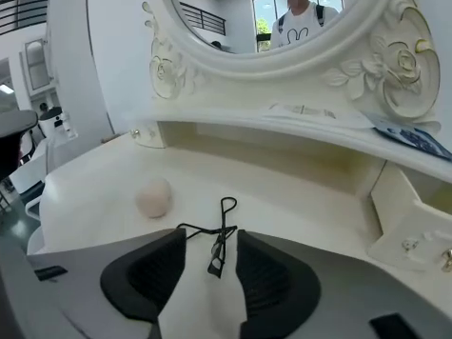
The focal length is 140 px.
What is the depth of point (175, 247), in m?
0.081
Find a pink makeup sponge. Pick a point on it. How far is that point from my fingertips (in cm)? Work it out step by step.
Where the fingertips would meet: at (203, 224), depth ≈ 10.7 cm
Pink makeup sponge: at (153, 196), depth ≈ 15.8 cm
Forward = object depth − fingertip depth = 15.8 − 10.7 = 5.1 cm
Right of the fingertips ≈ -6.1 cm
Down from the fingertips ≈ -0.7 cm
Total distance = √(forward² + right² + down²) = √(5.1² + (-6.1)² + (-0.7)²) = 8.0 cm
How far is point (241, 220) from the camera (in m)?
0.152
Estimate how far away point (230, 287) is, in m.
0.094
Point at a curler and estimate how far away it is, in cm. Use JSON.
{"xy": [216, 249], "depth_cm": 12.4}
